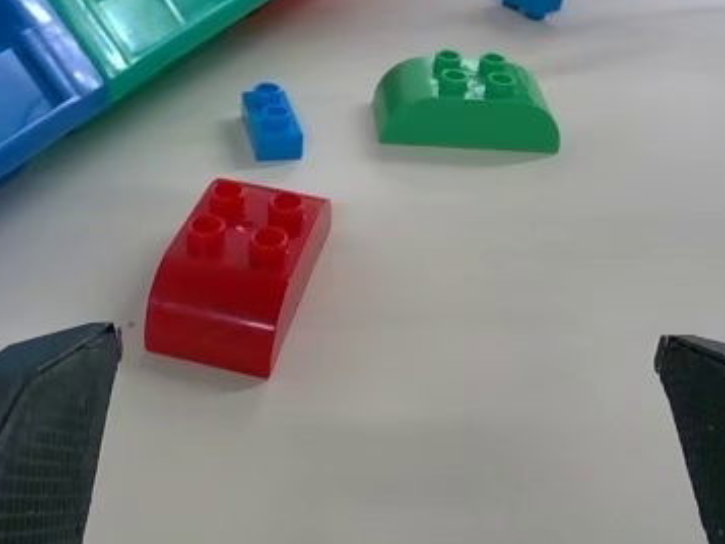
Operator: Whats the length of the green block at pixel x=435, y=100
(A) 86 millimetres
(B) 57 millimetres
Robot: (B) 57 millimetres
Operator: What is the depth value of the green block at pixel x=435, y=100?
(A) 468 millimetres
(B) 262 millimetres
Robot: (B) 262 millimetres
